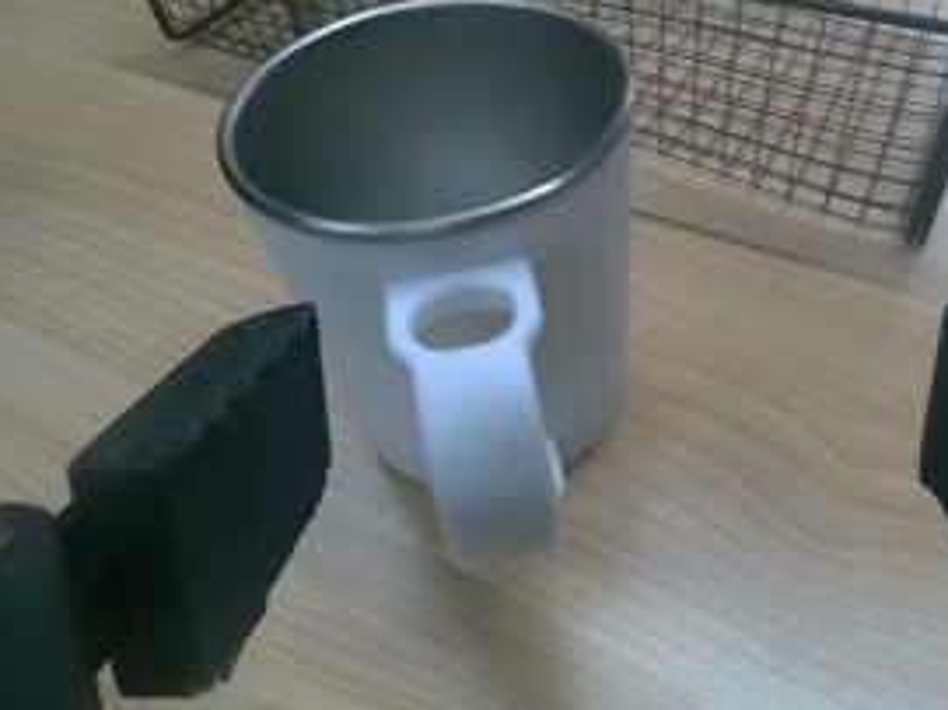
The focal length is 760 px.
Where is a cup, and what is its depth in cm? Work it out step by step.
Location: (428, 131)
Edge pixels: (367, 11), (599, 438)
Apparent size = sqrt((599 - 367)^2 + (438 - 11)^2) = 486 px
Actual size ≈ 12.4 cm
Distance = focal length * actual size / apparent size = 760 * 12.4 / 486 = 19.4 cm
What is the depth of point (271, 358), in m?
0.077
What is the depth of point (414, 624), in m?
0.186
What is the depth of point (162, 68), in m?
0.383
